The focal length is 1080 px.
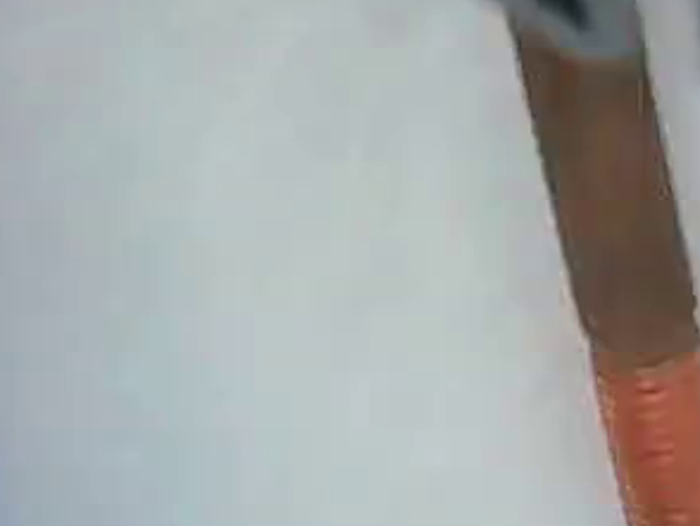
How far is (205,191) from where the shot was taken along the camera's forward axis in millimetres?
193

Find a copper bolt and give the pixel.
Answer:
(641,324)

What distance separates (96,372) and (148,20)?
0.071 m

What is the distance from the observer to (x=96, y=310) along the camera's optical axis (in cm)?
18.3

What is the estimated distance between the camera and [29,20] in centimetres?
20.7

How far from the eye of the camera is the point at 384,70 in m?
0.205

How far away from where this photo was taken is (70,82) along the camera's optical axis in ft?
0.661

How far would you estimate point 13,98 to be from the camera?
0.200 metres

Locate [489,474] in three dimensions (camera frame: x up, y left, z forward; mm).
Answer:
(-34, -22, 175)

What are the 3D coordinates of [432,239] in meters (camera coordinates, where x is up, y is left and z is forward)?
(0.004, -0.014, 0.192)

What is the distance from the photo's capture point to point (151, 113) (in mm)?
200

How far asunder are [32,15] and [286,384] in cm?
8.9

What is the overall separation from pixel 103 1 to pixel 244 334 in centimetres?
7.5

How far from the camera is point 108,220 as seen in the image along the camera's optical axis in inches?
7.50

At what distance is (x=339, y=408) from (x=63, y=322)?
4.9 centimetres
